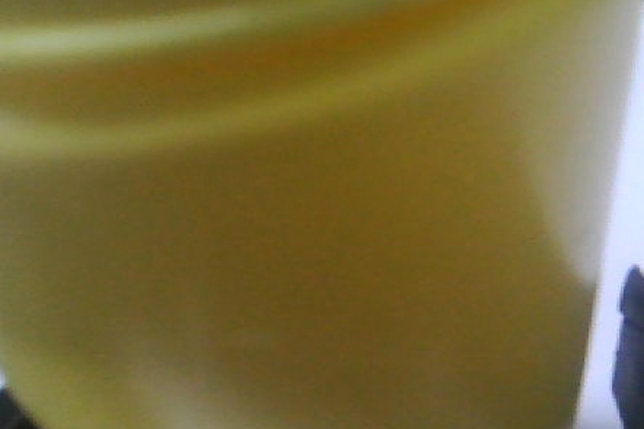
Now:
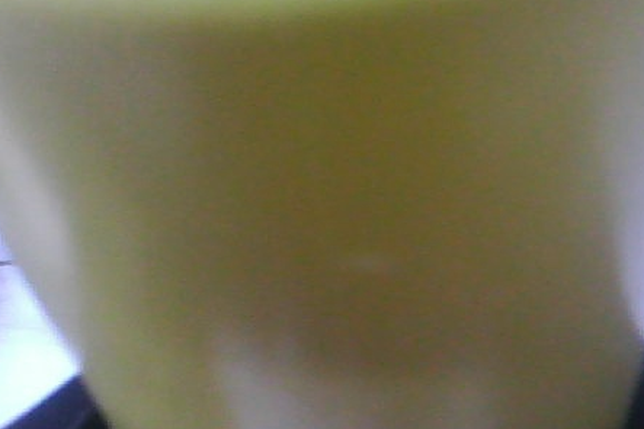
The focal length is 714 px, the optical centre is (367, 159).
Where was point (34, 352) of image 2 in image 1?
hidden
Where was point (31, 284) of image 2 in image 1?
hidden
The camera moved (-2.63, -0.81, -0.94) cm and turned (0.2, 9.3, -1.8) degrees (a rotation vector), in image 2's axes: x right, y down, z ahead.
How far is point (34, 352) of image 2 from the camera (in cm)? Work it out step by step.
Same point in image 1: hidden, so can't triangulate
Depth by eye ≈ 19.9 cm
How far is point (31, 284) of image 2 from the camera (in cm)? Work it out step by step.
Same point in image 1: hidden, so can't triangulate
Depth by eye ≈ 20.5 cm
